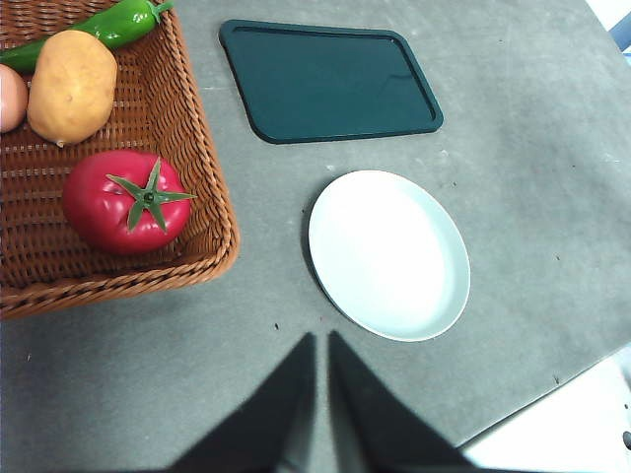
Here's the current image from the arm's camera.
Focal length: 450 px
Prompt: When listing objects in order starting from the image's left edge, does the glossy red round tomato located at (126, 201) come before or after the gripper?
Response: before

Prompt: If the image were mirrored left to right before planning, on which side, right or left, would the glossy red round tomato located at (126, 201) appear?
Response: right

